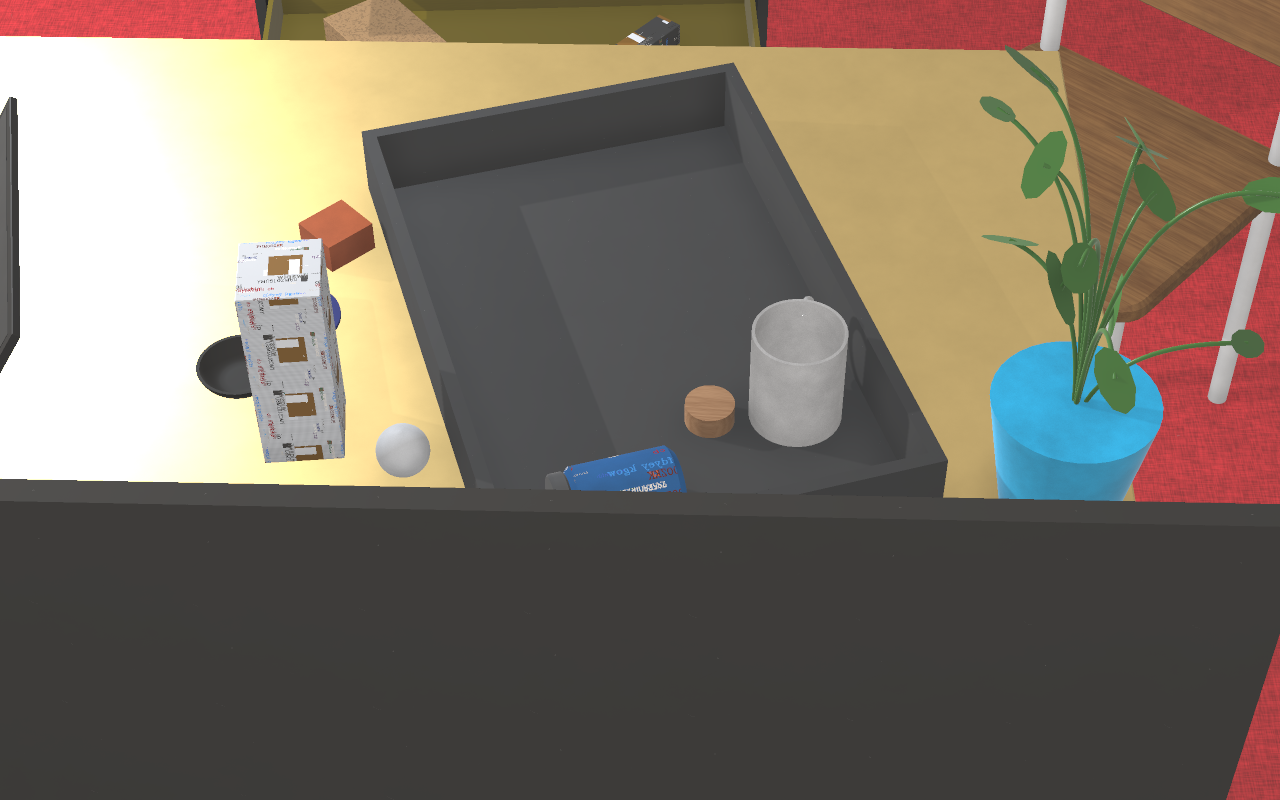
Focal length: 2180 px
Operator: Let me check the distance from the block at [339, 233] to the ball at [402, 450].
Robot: 1.1 feet.
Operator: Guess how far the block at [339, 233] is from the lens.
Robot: 7.2 feet.
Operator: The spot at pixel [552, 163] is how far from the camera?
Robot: 7.6 feet.
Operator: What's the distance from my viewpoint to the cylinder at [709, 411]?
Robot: 6.6 feet.
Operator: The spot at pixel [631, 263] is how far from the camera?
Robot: 7.2 feet.
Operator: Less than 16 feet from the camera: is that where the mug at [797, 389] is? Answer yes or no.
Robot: Yes.
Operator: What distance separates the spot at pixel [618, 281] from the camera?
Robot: 7.1 feet.
